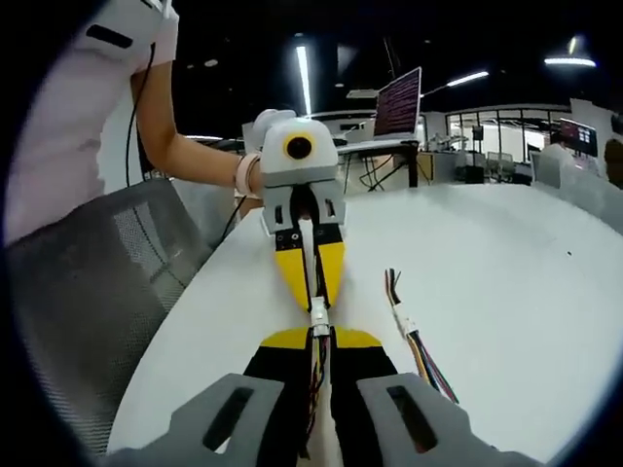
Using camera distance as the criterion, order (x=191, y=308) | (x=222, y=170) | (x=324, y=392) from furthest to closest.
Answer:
(x=222, y=170), (x=191, y=308), (x=324, y=392)

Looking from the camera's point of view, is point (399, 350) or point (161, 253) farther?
point (161, 253)

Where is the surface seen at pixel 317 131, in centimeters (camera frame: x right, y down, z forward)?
(0.0, -9.7, 17.1)

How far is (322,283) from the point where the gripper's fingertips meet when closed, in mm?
33

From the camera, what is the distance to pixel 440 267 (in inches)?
8.33

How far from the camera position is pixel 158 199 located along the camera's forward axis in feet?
0.855

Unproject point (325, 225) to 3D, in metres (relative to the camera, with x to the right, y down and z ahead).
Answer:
(0.006, -0.011, 0.178)

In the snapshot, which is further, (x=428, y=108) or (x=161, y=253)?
(x=428, y=108)

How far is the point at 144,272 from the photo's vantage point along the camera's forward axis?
19.8cm

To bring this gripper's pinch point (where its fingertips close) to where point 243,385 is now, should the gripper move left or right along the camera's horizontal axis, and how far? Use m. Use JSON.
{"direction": "left", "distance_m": 0.035}

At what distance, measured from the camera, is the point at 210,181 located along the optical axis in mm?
291

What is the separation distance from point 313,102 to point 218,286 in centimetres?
578.2

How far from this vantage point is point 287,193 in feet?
0.680

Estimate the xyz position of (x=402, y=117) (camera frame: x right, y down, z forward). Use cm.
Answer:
(26.5, -38.0, 52.9)

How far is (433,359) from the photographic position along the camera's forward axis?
0.111 metres

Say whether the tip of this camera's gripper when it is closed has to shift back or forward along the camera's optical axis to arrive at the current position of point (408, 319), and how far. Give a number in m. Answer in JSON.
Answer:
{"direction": "forward", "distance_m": 0.024}

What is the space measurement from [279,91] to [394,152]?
180.01 inches

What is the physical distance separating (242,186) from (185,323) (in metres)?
0.189

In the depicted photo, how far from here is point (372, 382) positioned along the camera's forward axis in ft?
0.173

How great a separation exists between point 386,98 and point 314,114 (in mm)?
5538

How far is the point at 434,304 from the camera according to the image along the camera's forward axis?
6.39 inches

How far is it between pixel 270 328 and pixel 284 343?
0.089 m

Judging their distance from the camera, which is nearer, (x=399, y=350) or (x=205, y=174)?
(x=399, y=350)

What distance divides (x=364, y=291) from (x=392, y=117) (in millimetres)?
648

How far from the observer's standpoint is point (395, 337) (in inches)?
5.50

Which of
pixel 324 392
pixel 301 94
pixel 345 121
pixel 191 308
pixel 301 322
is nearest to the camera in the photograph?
pixel 324 392

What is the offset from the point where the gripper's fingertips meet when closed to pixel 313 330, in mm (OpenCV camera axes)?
(-14, 3, -6)
